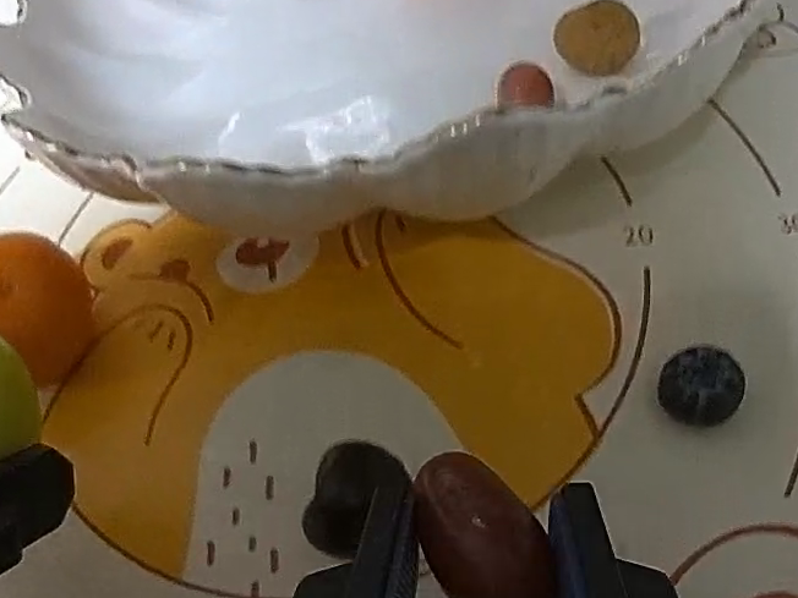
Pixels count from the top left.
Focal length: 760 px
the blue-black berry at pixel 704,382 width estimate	2.1 cm
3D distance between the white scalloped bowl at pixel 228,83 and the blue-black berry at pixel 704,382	19.7 cm
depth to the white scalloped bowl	25.9 cm
